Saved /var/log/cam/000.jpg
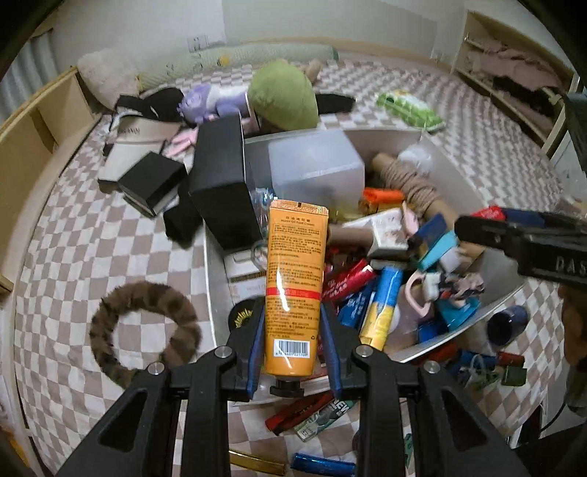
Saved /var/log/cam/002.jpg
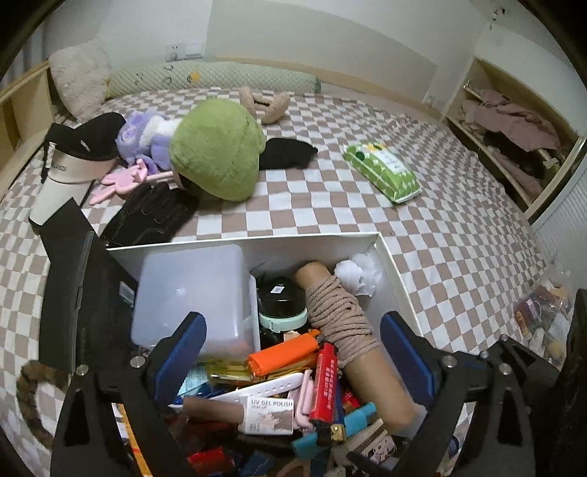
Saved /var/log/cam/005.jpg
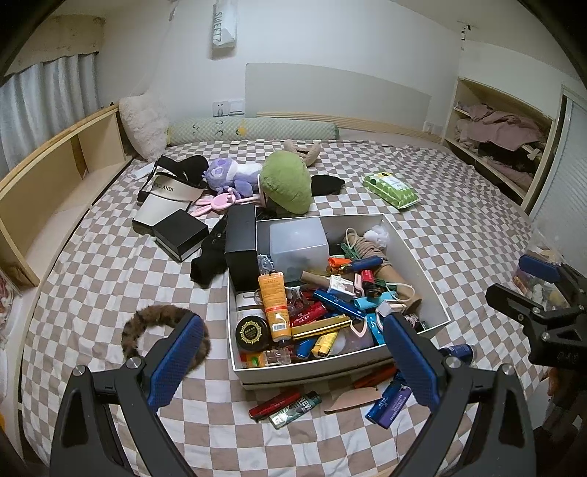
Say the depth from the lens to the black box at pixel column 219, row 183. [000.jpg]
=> 148 mm.
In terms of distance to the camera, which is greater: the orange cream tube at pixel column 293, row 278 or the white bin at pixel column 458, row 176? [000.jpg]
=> The white bin.
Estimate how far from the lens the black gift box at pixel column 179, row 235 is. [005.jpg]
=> 462 mm.
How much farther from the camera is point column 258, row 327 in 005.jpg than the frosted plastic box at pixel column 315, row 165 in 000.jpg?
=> 68 mm.
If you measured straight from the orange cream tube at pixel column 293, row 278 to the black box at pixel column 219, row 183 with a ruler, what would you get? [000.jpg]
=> 87 mm.
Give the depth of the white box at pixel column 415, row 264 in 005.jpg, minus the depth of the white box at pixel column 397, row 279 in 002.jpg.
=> 142 mm.
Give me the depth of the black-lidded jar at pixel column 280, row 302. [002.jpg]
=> 204 mm.
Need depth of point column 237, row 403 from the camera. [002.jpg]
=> 134 mm.
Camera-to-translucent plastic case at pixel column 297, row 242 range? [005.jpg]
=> 359 mm.
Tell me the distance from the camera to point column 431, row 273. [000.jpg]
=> 172 mm.
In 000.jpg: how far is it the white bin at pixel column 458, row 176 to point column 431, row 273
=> 159 mm.
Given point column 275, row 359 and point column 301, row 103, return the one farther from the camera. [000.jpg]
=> Point column 301, row 103.
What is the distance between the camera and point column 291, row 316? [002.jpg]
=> 204 mm.
